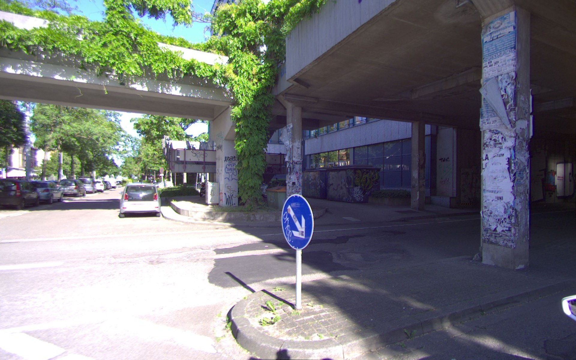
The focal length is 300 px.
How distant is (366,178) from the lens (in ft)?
59.4

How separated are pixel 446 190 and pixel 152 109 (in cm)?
1695

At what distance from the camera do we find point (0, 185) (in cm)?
1460

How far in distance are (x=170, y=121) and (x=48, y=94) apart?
13.8 m

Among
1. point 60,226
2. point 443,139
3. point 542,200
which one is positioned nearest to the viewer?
point 60,226

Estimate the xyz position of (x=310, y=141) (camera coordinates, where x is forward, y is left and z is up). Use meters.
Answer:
(31.16, -2.14, 4.11)

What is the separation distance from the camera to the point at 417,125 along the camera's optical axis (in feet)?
51.2

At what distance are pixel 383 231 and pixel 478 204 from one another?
13.2ft

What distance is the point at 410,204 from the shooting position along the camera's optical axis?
52.4ft

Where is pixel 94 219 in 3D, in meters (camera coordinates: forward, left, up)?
(11.29, 7.46, -1.37)

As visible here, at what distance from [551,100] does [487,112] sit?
13.6 meters

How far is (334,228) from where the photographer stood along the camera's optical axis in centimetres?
1009

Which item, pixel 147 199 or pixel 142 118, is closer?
pixel 147 199

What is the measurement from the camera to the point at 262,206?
1219cm

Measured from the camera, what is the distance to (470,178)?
18032 mm

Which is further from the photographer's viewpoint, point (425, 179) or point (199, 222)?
point (425, 179)

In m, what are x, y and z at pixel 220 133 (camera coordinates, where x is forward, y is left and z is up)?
(13.89, 3.27, 2.18)

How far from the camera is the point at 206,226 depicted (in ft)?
33.0

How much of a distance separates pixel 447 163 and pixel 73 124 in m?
33.9

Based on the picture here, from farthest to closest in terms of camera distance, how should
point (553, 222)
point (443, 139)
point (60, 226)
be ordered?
point (443, 139) → point (553, 222) → point (60, 226)

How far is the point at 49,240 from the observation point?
7.40 meters

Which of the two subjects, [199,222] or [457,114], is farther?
[457,114]

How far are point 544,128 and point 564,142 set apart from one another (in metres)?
3.61
